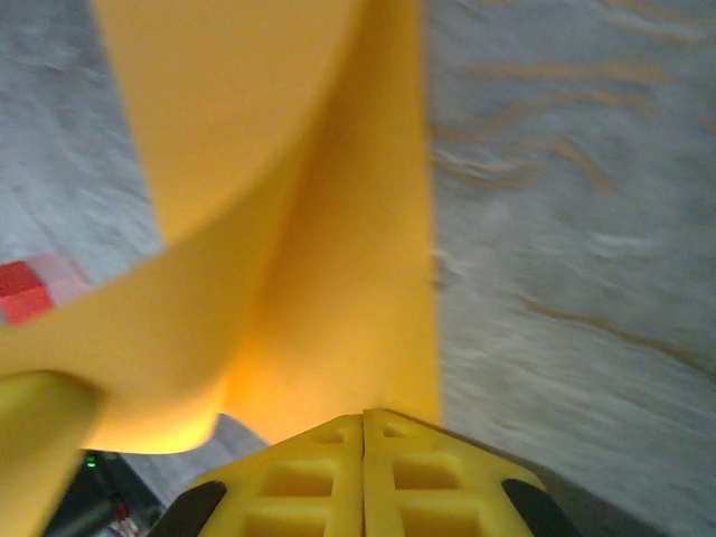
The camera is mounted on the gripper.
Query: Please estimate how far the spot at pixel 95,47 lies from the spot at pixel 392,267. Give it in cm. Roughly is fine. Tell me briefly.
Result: Somewhere around 12 cm.
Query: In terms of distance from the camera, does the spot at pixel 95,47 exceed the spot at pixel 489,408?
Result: Yes.
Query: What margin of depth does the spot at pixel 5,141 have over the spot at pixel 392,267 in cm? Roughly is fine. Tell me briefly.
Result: 19 cm.
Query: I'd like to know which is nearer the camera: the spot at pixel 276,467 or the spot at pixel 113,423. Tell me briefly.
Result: The spot at pixel 276,467 is nearer the lens.
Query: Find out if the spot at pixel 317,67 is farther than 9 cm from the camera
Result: No.
